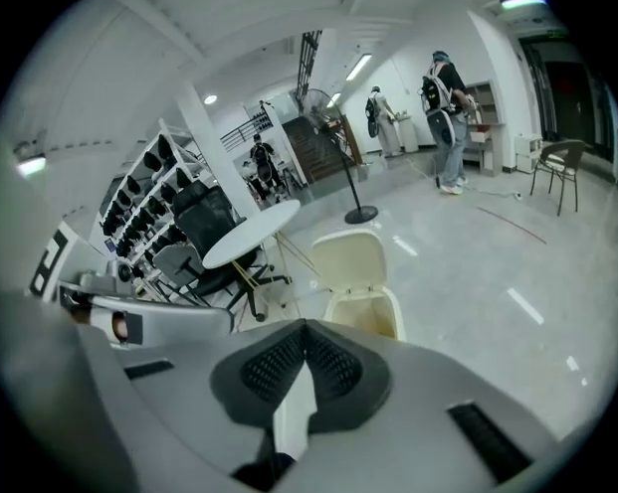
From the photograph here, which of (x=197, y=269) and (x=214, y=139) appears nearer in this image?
(x=197, y=269)

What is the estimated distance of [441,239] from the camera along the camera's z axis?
0.909m

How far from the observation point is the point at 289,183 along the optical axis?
3.456m

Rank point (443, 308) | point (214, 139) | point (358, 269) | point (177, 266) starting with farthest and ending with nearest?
point (214, 139), point (177, 266), point (443, 308), point (358, 269)

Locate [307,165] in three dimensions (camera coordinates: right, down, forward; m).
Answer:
(-0.054, -2.124, 3.623)

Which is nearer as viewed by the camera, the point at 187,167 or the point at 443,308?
the point at 443,308

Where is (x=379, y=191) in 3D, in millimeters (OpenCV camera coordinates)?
(1028, -804, 1982)

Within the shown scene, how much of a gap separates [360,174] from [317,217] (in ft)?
3.653

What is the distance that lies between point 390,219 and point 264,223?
1.325 metres

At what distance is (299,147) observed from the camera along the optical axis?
3.496m

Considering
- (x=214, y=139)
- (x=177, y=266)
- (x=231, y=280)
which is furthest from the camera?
(x=214, y=139)

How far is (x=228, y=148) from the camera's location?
5.388m

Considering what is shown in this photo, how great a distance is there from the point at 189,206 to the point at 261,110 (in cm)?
677.7

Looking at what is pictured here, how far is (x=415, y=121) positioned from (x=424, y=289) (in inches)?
138.25

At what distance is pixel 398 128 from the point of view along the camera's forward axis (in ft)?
8.406

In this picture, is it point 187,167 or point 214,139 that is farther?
point 214,139

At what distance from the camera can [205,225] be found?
44.97 inches

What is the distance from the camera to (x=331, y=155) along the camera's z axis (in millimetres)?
3567

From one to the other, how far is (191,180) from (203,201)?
34.9 centimetres

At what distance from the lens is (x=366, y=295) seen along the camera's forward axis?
0.436 metres

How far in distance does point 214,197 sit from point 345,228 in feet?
4.414

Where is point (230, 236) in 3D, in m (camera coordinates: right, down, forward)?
(-0.390, -0.051, 0.692)

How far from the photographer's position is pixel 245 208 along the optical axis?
6.186 ft
